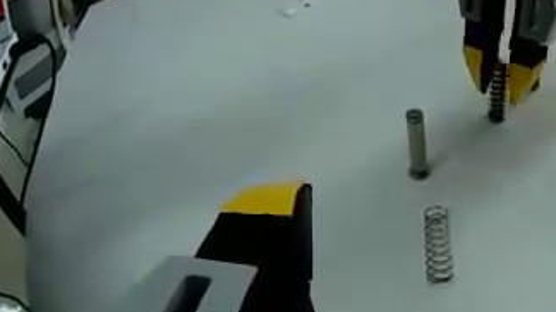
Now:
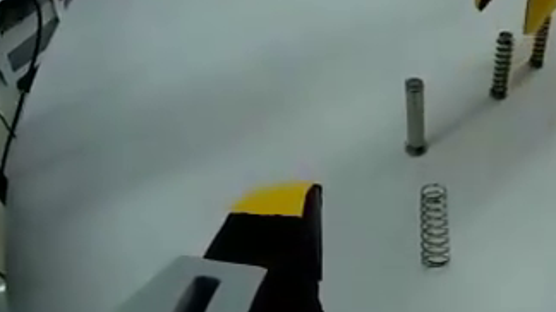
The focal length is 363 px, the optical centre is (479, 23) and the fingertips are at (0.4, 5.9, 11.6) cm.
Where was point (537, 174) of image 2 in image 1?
[536, 192]
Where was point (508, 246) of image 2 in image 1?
[509, 261]
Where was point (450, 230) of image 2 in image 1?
[453, 248]
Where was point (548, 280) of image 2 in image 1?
[550, 292]
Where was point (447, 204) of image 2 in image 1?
[449, 225]
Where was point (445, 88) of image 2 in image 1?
[445, 114]
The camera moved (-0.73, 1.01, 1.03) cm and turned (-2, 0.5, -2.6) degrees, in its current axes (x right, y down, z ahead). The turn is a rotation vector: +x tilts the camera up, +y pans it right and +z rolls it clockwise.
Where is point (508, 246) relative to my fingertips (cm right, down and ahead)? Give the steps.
Same point in image 1: (509, 261)
Lens distortion: too large to triangulate
Estimated depth ≈ 18.0 cm
Right of the camera ≈ 1.7 cm
Down from the camera ≈ 12.7 cm
From the fingertips = (right, down, depth) − fingertips = (1.7, 12.7, 18.0) − (0.4, 5.9, 11.6) = (1.3, 6.8, 6.4) cm
Is that point where the fingertips would close? no
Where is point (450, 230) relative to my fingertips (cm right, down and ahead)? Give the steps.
Same point in image 1: (453, 248)
Lens distortion: too large to triangulate
Estimated depth ≈ 18.9 cm
Right of the camera ≈ -1.7 cm
Down from the camera ≈ 12.2 cm
From the fingertips = (right, down, depth) − fingertips = (-1.7, 12.2, 18.9) − (0.4, 5.9, 11.6) = (-2.1, 6.3, 7.3) cm
Is that point where the fingertips would close? no
